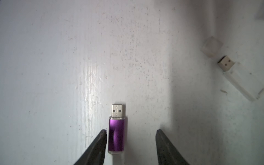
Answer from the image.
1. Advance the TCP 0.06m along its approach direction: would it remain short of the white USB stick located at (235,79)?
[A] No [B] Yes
A
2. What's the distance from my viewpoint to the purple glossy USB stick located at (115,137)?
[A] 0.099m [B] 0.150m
A
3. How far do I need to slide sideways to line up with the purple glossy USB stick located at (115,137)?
0.017m to the left
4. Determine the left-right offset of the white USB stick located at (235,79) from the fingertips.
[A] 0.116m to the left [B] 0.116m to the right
B
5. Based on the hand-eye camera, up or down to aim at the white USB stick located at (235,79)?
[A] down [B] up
B
